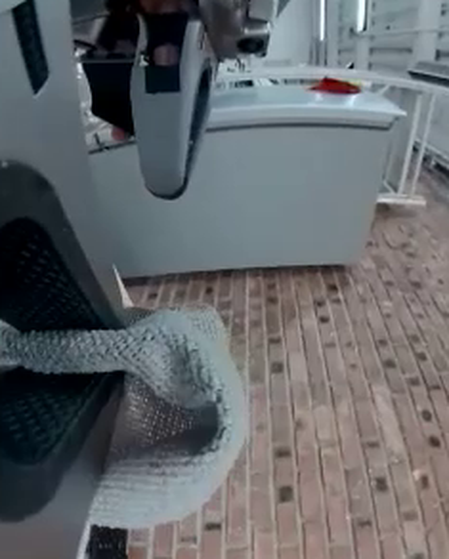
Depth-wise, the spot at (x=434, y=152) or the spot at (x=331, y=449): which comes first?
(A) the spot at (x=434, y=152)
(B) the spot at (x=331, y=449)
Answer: (B) the spot at (x=331, y=449)
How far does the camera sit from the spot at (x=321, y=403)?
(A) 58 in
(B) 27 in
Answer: (B) 27 in
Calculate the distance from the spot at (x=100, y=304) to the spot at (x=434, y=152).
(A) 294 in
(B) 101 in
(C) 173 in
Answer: (B) 101 in
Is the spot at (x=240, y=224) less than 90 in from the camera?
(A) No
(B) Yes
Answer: (B) Yes
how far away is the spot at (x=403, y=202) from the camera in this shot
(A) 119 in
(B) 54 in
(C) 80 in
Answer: (B) 54 in
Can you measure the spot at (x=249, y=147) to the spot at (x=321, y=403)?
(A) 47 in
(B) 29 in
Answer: (B) 29 in
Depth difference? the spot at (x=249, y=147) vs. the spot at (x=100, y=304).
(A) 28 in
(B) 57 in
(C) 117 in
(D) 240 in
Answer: (A) 28 in
